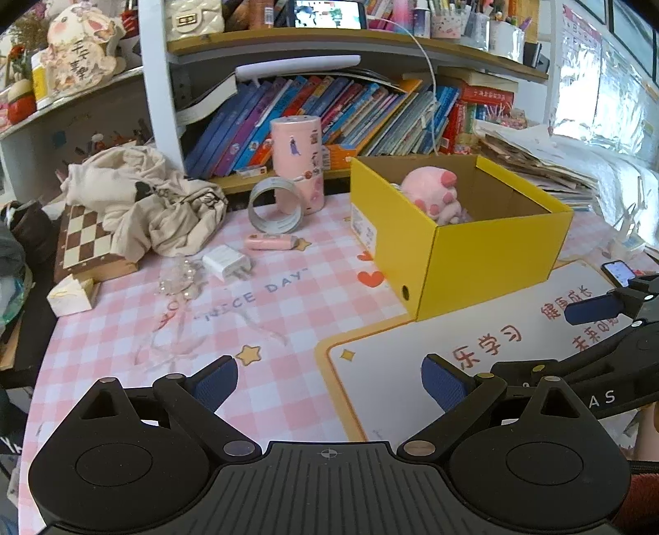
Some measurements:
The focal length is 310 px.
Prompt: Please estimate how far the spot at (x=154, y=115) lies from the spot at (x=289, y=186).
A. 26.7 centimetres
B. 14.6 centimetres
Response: A

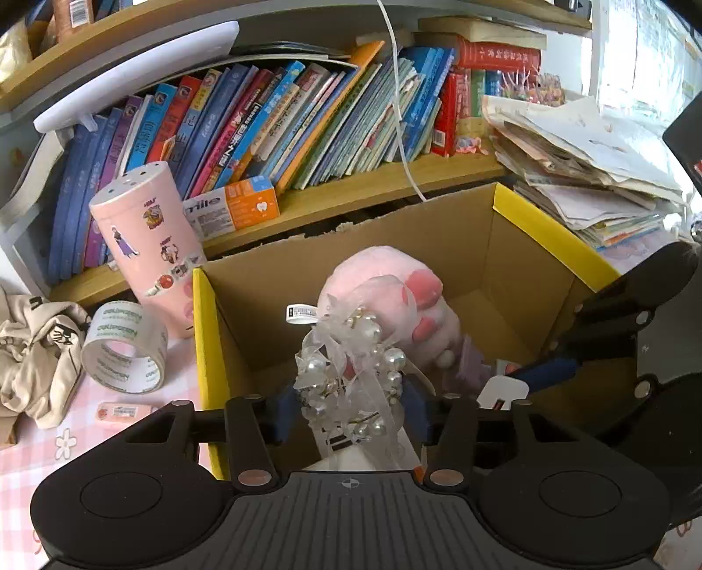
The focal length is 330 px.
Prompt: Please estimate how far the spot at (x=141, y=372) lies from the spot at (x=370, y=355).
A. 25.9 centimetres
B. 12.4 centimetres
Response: A

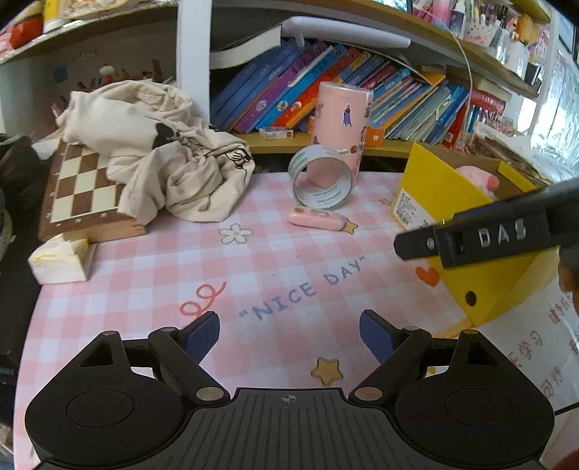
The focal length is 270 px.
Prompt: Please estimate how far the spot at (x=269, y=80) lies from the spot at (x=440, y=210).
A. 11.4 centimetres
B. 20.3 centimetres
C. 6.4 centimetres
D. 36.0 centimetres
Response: D

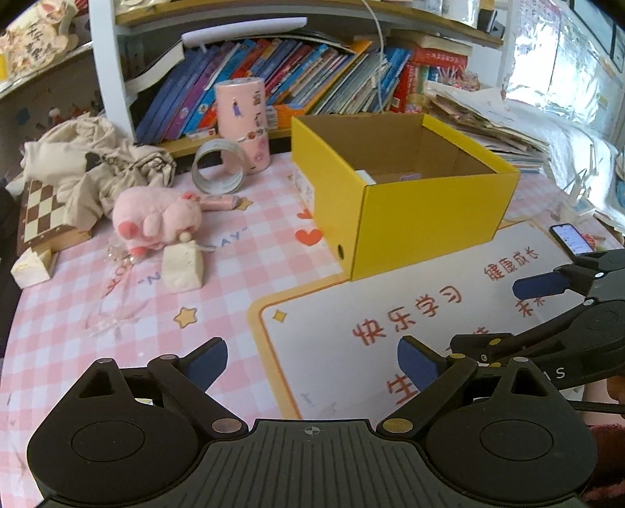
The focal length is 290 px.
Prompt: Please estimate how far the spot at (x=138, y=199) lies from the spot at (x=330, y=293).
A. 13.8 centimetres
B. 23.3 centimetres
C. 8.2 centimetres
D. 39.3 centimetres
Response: B

